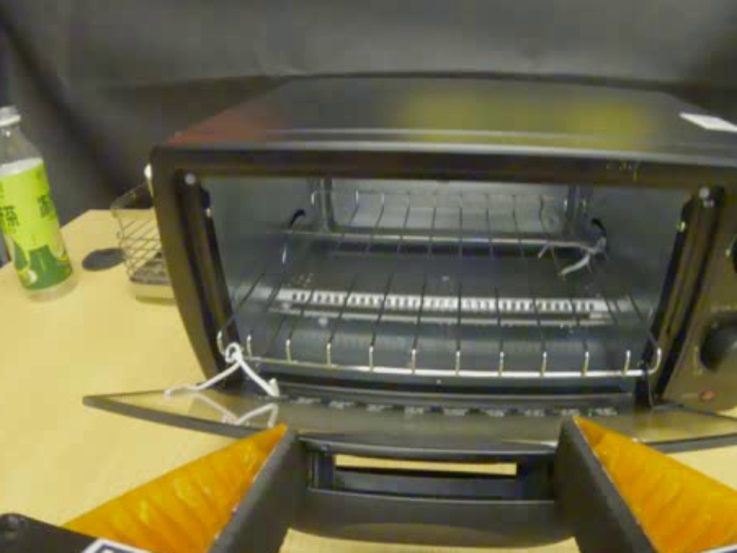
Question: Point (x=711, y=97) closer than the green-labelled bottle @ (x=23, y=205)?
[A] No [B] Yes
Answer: A

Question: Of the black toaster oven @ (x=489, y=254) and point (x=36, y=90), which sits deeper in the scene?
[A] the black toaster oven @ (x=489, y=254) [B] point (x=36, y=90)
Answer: B

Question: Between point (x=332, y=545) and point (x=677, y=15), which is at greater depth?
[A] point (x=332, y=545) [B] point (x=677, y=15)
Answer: B

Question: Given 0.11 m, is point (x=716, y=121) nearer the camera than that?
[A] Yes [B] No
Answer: B

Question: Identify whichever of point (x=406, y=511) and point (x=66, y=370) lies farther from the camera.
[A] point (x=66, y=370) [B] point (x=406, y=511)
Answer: A

